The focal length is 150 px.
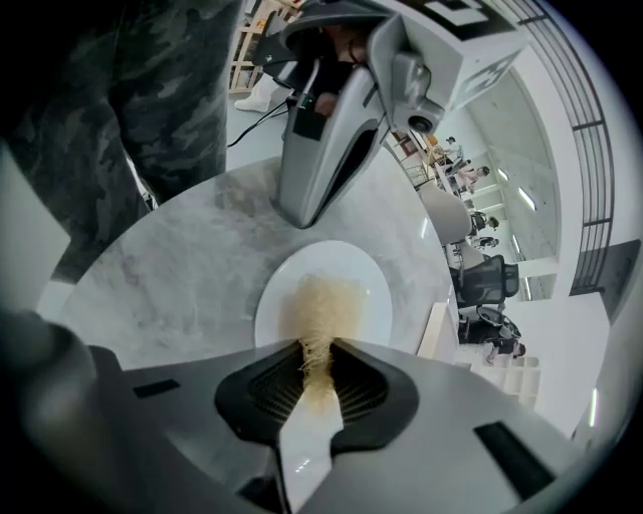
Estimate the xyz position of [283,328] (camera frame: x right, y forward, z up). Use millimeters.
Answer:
(-28, 109, -52)

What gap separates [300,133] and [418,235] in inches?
11.47

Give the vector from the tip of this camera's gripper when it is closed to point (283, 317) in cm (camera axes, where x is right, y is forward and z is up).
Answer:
(-2.2, 0.4, 0.9)

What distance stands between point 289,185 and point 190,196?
77 mm

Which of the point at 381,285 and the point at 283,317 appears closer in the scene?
the point at 283,317

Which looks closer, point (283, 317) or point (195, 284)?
point (195, 284)

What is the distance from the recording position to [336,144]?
0.067 metres

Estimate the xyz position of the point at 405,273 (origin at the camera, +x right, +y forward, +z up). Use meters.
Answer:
(0.131, 0.218, -0.020)

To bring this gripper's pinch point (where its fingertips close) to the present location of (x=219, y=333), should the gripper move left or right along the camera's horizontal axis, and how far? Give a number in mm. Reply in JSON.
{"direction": "left", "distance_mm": 63}

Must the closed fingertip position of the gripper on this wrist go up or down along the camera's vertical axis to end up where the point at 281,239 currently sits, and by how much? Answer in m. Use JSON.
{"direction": "up", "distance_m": 0.070}

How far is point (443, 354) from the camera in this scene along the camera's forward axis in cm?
26.3

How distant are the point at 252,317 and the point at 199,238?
6.8cm

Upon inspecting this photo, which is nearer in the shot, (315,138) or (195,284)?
(315,138)

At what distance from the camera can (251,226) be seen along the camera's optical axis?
0.363 ft

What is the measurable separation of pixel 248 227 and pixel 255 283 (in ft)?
0.143

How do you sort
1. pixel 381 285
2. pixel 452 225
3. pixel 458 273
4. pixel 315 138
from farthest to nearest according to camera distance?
pixel 458 273 → pixel 452 225 → pixel 381 285 → pixel 315 138

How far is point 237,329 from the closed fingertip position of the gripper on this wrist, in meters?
0.053

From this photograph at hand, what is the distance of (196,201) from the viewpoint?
9.0 cm

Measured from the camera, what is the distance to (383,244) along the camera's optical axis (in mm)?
196

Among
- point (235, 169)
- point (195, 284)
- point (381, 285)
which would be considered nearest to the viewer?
point (195, 284)

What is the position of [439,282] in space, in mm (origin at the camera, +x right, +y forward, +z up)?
(284, 309, -53)

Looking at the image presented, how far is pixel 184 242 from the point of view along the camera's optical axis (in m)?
0.083

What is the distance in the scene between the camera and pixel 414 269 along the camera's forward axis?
23.8 centimetres

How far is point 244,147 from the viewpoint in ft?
2.767

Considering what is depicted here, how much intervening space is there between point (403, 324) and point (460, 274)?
134.4cm

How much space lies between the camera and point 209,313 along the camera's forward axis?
8.7 centimetres
